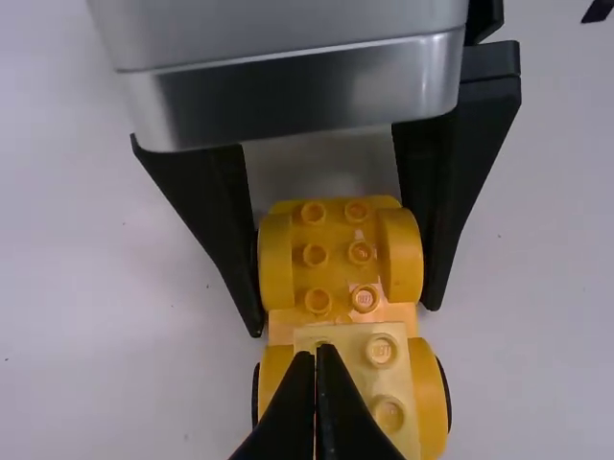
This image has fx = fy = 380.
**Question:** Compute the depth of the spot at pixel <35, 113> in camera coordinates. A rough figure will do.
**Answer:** Roughly 18 centimeters

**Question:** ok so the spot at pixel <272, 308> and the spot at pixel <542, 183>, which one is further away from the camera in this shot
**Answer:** The spot at pixel <542, 183>

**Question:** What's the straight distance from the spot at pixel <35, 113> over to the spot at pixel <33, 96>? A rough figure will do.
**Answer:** Roughly 1 centimeter

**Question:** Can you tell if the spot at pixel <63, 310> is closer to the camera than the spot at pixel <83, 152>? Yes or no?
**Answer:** Yes

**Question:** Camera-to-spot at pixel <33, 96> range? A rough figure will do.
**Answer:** Roughly 19 centimeters

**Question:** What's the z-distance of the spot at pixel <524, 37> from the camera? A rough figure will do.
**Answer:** Roughly 20 centimeters

